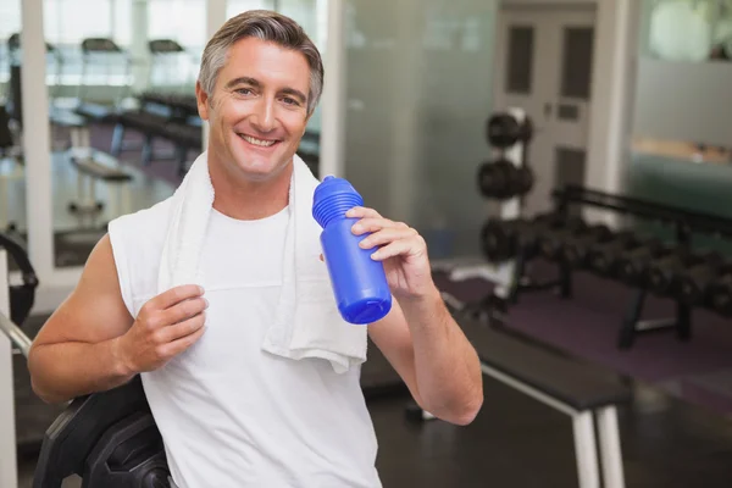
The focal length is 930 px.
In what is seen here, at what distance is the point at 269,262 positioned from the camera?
1.03 meters

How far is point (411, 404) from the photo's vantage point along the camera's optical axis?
3.17 metres

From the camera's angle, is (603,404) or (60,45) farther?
(60,45)

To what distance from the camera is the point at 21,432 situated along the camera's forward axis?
236 cm

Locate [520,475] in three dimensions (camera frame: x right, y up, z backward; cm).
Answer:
(45, -68, -274)

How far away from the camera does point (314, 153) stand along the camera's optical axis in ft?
15.4

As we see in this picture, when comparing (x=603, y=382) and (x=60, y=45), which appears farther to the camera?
(x=60, y=45)

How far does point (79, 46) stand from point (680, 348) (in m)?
2.90

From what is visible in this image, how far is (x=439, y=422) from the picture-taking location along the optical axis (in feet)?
10.2

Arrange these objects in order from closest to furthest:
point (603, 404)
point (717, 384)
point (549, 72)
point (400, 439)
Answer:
point (603, 404) → point (400, 439) → point (717, 384) → point (549, 72)

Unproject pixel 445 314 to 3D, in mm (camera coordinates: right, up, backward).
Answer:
(83, -73, -971)

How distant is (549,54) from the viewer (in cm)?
562

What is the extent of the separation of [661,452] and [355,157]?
2.40 metres

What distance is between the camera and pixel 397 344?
3.43ft

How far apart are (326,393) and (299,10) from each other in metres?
3.66

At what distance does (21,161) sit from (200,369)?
134 inches

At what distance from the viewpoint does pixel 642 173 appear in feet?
16.8

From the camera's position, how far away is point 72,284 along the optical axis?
4.18 metres

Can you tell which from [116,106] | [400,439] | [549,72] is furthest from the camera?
[549,72]

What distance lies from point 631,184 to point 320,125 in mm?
1809

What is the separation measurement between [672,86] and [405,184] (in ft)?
4.90

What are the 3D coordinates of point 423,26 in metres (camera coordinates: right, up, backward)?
(0.30, 1.13, -4.82)
